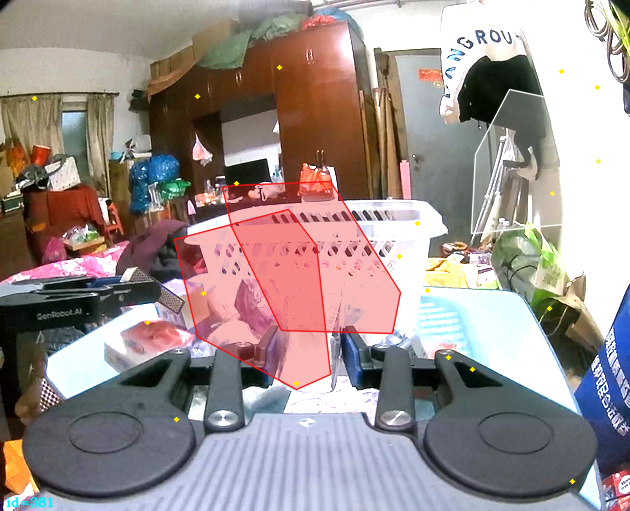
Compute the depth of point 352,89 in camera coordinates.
About 2.15 metres.

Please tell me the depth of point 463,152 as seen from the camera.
About 2.25 metres.

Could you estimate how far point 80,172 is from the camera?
About 2.70 metres.

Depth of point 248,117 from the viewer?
About 3.13 metres.

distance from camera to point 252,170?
About 3.05 metres.

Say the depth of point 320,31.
About 2.04 metres.

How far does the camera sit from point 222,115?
About 2.95 metres.

